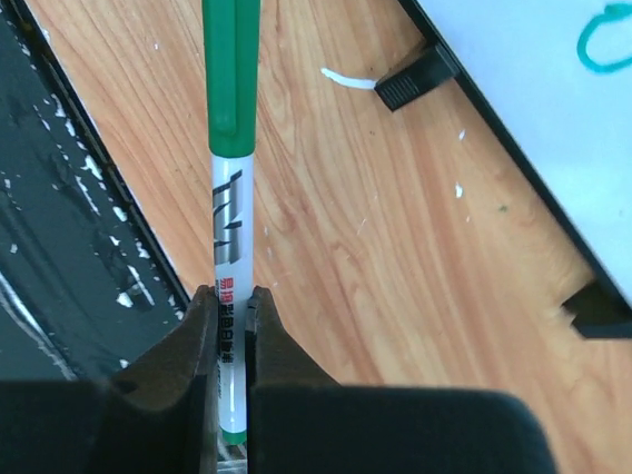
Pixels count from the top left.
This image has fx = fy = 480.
The surface at [267, 229] appears at a camera distance of 0.222 metres.
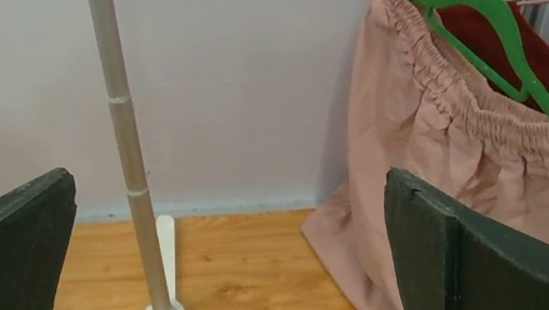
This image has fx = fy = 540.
The surface at [229, 164] appears at a camera distance of 0.858 metres.
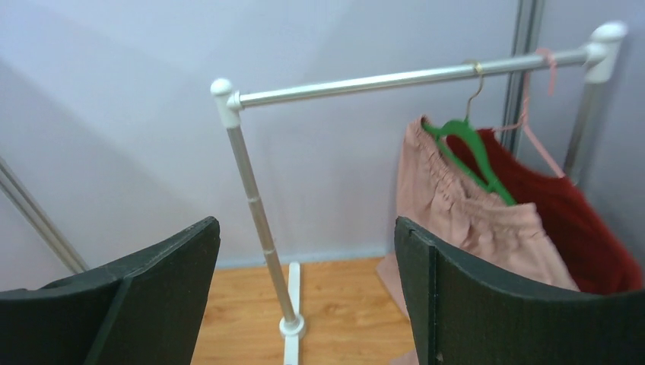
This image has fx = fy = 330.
The surface at [481, 99] appears at a camera distance of 0.660 metres.
